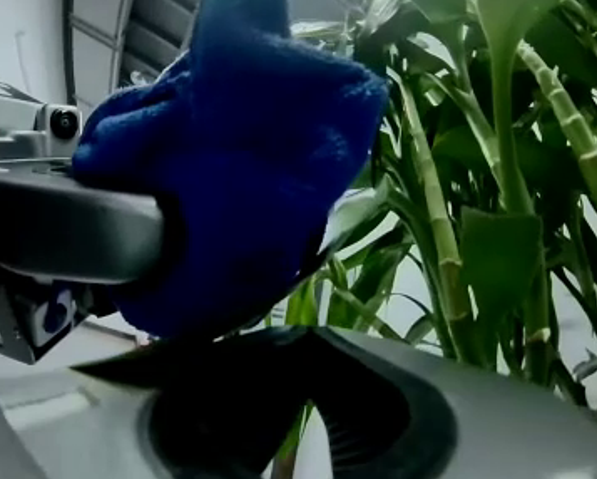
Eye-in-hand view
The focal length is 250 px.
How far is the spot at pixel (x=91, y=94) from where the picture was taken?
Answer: 7.5 ft
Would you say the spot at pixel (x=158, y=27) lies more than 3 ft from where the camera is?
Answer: Yes
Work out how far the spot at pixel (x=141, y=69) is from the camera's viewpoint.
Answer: 7.5 ft
